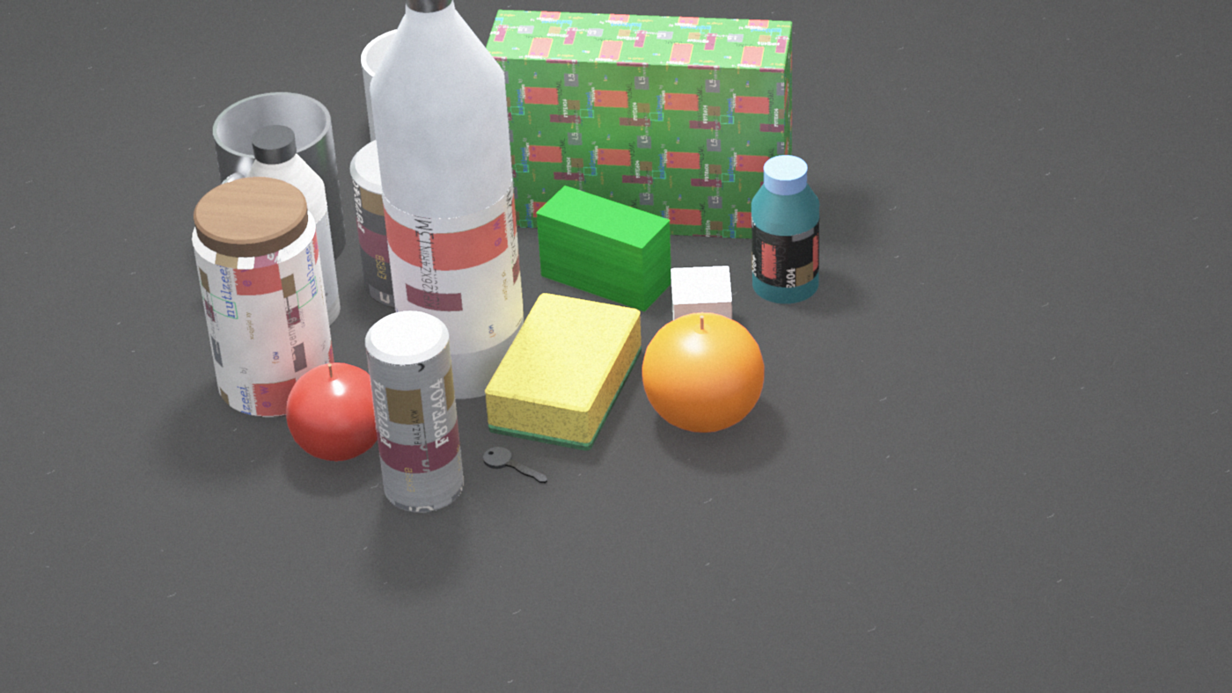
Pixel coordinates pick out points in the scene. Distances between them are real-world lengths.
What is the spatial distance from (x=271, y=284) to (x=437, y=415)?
153 mm

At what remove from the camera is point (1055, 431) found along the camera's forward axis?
1.792m

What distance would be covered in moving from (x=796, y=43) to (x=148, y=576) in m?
0.762

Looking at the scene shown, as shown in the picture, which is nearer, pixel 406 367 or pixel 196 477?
pixel 406 367

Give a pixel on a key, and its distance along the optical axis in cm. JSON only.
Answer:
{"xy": [505, 460], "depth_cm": 178.7}

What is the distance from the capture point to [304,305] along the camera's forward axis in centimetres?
178.6

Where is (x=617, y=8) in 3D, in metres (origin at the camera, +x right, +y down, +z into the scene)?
(0.001, -0.285, 2.238)

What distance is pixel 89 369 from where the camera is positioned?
1886 millimetres

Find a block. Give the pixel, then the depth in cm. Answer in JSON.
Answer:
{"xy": [605, 248], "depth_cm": 189.7}

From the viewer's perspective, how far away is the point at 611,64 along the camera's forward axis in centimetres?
189.5

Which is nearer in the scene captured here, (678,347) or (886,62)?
(678,347)

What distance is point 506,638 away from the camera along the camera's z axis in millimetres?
1659

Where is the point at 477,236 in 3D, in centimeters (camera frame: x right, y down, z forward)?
(-9.2, -7.3, 176.2)

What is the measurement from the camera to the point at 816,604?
1672 mm

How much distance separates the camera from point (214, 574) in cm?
171.6

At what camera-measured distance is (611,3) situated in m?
2.244

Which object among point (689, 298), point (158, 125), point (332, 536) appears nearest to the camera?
point (332, 536)

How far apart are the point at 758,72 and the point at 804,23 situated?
339 mm

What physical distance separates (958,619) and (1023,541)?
0.085 m
